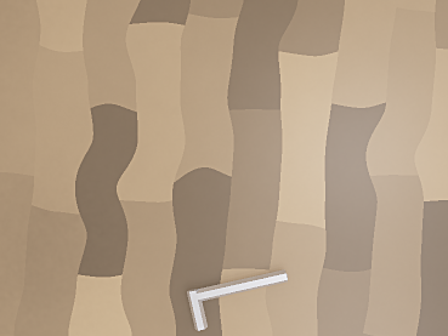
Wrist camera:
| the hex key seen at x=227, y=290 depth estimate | 9.3 inches |
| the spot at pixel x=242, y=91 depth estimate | 9.6 inches |
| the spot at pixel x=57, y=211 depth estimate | 9.6 inches |
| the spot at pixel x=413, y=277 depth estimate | 9.4 inches |
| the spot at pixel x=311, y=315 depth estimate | 9.4 inches |
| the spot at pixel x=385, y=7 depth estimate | 9.7 inches |
